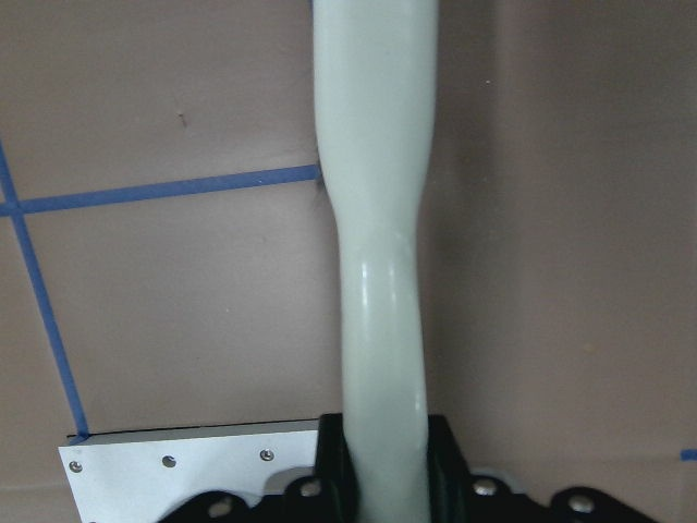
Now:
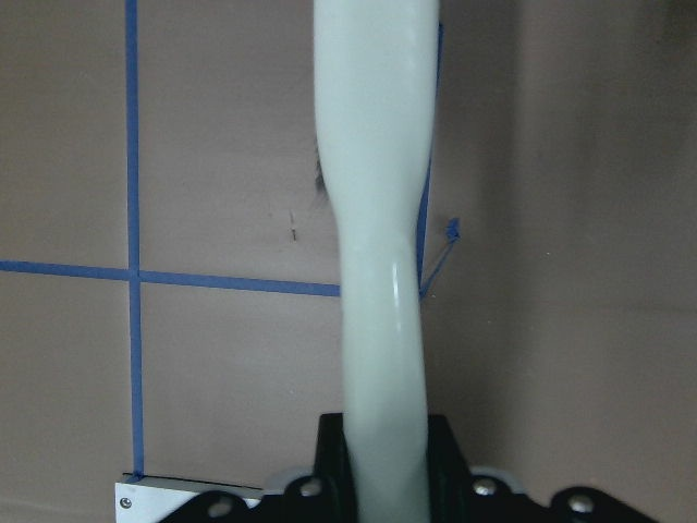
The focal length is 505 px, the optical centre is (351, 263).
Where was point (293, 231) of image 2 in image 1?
[181, 116]
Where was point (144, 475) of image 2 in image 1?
[89, 434]
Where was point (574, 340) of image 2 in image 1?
[542, 182]
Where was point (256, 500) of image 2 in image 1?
[214, 437]
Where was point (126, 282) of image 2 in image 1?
[8, 218]
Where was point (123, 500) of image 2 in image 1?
[72, 464]
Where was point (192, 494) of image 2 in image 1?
[143, 443]
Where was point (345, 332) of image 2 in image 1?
moved
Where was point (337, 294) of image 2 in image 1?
[252, 184]
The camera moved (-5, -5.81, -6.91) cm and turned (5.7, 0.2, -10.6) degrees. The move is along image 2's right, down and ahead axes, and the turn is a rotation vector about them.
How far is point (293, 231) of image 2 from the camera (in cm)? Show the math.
In image 1: (181, 116)
Lens distortion: small
Without the rotation = (181, 116) rotated by (-5.7, -0.2, 10.6) degrees = (208, 141)
Shift in y = 141 − 231 = -90 px
Pixels from centre = 141 − 263 = -122 px
Depth = (focal length × move down − pixels from centre × move ahead) / shift = (505 × (-5.81) − (-122) × (-6.91)) / (-90) = (-2934.05 − 843.02) / (-90) = -3777.07 / (-90) = 42.0 cm
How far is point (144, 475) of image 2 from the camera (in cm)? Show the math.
In image 1: (89, 434)
Lens distortion: small
Without the rotation = (89, 434) rotated by (-5.7, -0.2, 10.6) degrees = (45, 438)
Shift in x = 45 − 144 = -99 px
Pixels from centre = 45 − 351 = -306 px
Depth = (focal length × move right − pixels from centre × move ahead) / shift = (505 × (-5) − (-306) × (-6.91)) / (-99) = (-2525 − 2114.46) / (-99) = -4639.46 / (-99) = 46.9 cm
